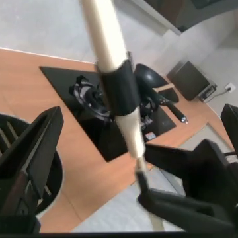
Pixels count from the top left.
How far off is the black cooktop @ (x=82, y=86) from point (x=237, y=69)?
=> 64.2 inches
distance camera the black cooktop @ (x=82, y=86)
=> 29.0 inches
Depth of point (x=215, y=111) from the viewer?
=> 75.1 inches
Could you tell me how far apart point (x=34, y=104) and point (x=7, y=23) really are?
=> 9.6 inches
